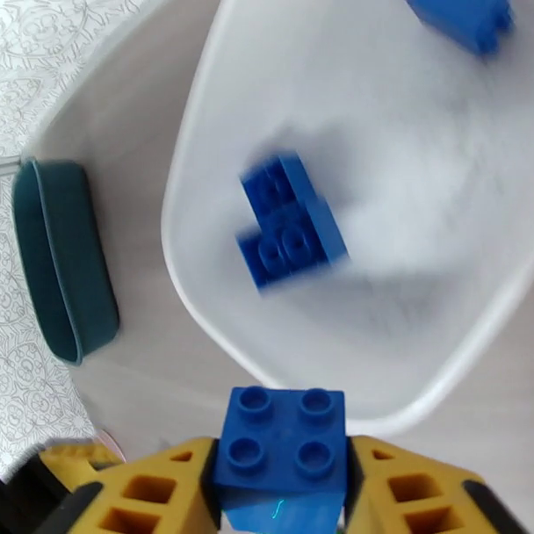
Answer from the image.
Input: Would the blue lego at (x=472, y=23) have to shift right in the image to move horizontally toward the square blue brick at (x=285, y=438)?
Output: no
Input: If the box drawn around the blue lego at (x=472, y=23) is expanded until it covers the square blue brick at (x=285, y=438) too, which vertical edge of the box stays where it was, the left or right one?
Output: right
Input: In top-left-origin pixel coordinates, is the y of the square blue brick at (x=285, y=438) minus the y of the blue lego at (x=472, y=23) negative or positive?
Output: positive
Input: Suppose the dark teal tub at (x=65, y=268) gets bumped leftward in the photo. Does that move it toward the centre?
Output: no
